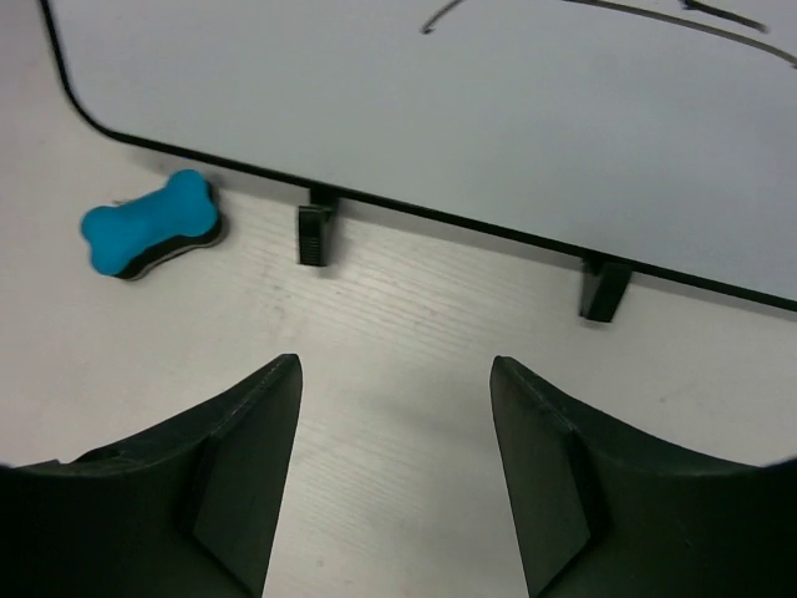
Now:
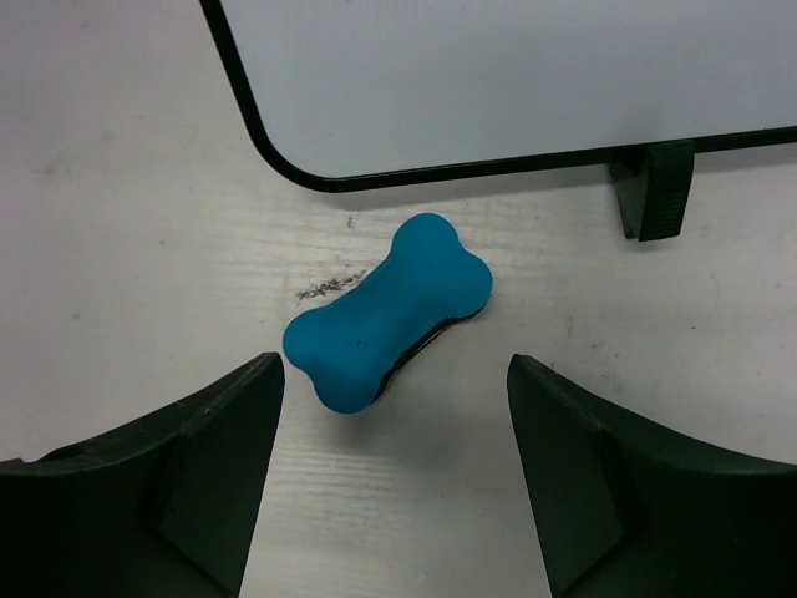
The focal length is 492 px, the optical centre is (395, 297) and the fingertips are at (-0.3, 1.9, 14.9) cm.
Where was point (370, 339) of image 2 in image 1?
[133, 233]
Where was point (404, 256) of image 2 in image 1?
[169, 191]
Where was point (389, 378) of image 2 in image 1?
[144, 265]
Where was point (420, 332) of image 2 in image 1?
[162, 237]
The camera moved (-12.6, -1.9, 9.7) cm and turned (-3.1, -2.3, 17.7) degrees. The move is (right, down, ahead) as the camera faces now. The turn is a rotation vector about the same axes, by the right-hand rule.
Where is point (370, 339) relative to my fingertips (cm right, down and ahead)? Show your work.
In image 1: (133, 233)
Lens distortion: small
Without the rotation = (133, 233) rotated by (3.1, 2.3, -17.7) degrees = (146, 286)
Disparity in x = 146 − 370 = -224 px
Pixels from centre = 146 − 395 = -249 px
Depth = (focal length × move right − pixels from centre × move ahead) / disparity = (492 × (-12.6) − (-249) × 9.7) / (-224) = (-6199.2 − (-2415.3)) / (-224) = -3783.9 / (-224) = 16.9 cm
Right of the camera = (x − centre x) × depth / focal length = (370 − 395) × 16.9 / 492 = -0.9 cm
Down from the camera = (y − centre y) × depth / focal length = (339 − 297) × 16.9 / 492 = 1.4 cm
Offset = (right, down, depth) − fingertips = (-0.9, 1.4, 16.9) − (-0.3, 1.9, 14.9) = (-0.6, -0.5, 2.0) cm
Would closing now pinch that exact spot? no
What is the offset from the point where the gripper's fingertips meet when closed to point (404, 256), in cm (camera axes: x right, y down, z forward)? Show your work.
In image 1: (169, 191)
Lens distortion: small
Without the rotation = (169, 191) rotated by (3.1, 2.3, -17.7) degrees = (165, 236)
Disparity in x = 165 − 404 = -239 px
Pixels from centre = 165 − 395 = -230 px
Depth = (focal length × move right − pixels from centre × move ahead) / disparity = (492 × (-12.6) − (-230) × 9.7) / (-239) = (-6199.2 − (-2231)) / (-239) = -3968.2 / (-239) = 16.6 cm
Right of the camera = (x − centre x) × depth / focal length = (404 − 395) × 16.6 / 492 = 0.3 cm
Down from the camera = (y − centre y) × depth / focal length = (256 − 297) × 16.6 / 492 = -1.4 cm
Offset = (right, down, depth) − fingertips = (0.3, -1.4, 16.6) − (-0.3, 1.9, 14.9) = (0.6, -3.3, 1.7) cm
Would closing now pinch that exact spot? no
